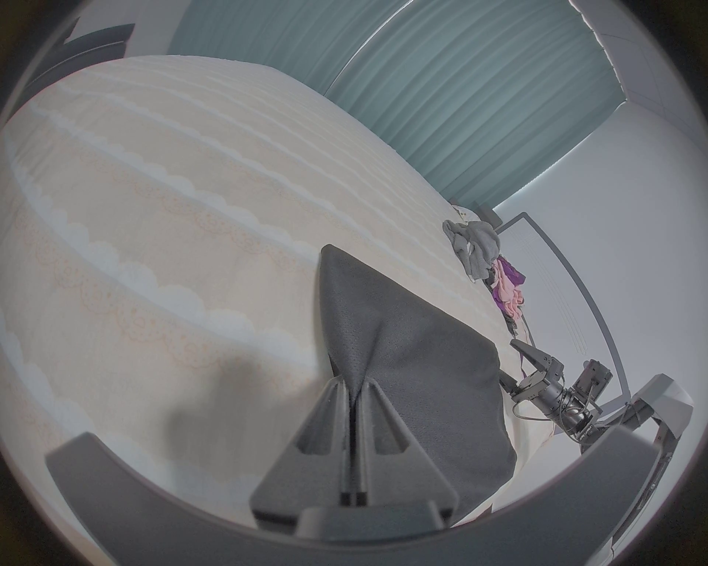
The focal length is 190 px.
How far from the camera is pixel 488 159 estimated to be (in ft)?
3.872

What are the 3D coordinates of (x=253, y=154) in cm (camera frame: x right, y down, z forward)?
(-10.6, -13.9, 16.6)

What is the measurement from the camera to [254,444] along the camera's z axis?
0.215 feet

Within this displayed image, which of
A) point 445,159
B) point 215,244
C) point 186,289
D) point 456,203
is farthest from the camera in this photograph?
point 456,203

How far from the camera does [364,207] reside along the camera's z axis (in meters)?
0.253

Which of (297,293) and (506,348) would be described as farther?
(506,348)

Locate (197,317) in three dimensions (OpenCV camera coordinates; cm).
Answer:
(-7.8, 1.7, 7.9)

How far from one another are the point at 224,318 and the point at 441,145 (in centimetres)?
171.6

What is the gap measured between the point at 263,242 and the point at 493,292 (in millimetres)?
733

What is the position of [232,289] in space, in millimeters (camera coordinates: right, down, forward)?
(-68, 3, 98)

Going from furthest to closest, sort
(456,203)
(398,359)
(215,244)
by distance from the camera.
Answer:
(456,203), (398,359), (215,244)

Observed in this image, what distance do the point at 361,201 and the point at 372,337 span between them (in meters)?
0.200

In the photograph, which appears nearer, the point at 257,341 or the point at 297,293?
the point at 257,341

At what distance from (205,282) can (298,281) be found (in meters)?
0.059

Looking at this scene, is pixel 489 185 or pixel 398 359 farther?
pixel 489 185

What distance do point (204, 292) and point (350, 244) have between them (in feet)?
0.440

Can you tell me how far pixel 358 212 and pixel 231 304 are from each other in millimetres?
190

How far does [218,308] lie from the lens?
0.088 metres

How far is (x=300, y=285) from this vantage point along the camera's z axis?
0.129 metres

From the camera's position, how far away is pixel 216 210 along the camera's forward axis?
0.113 meters

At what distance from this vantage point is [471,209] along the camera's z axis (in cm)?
160.8

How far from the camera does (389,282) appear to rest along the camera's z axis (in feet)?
0.578

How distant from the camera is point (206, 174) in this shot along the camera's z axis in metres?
0.119
